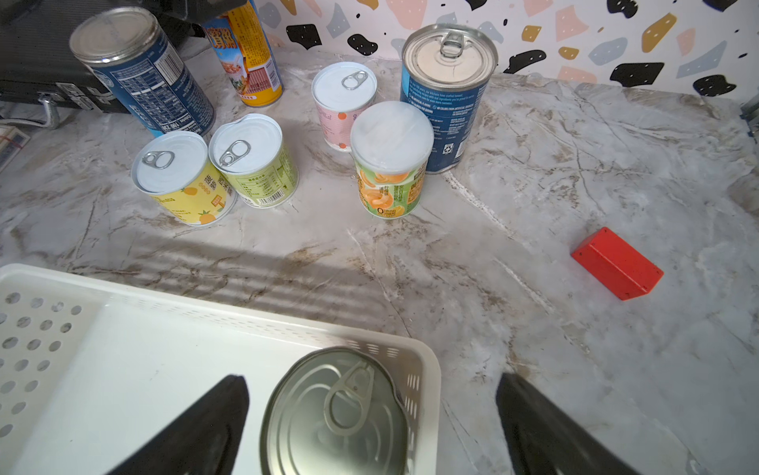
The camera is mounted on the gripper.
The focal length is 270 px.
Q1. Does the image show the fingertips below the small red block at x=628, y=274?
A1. yes

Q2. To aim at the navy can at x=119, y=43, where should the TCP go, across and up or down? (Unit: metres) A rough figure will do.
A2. 0.26 to the left, 0.13 up

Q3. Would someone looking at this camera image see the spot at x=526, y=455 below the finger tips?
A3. yes

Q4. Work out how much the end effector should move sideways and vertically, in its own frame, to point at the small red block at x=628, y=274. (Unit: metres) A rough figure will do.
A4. 0.23 to the right, 0.05 down

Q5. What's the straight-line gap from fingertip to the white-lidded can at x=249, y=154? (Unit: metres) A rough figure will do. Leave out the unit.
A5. 0.25

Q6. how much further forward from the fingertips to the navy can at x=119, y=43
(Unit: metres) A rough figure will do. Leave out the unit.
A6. 0.26

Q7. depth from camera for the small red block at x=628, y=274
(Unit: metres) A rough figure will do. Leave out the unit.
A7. 0.24

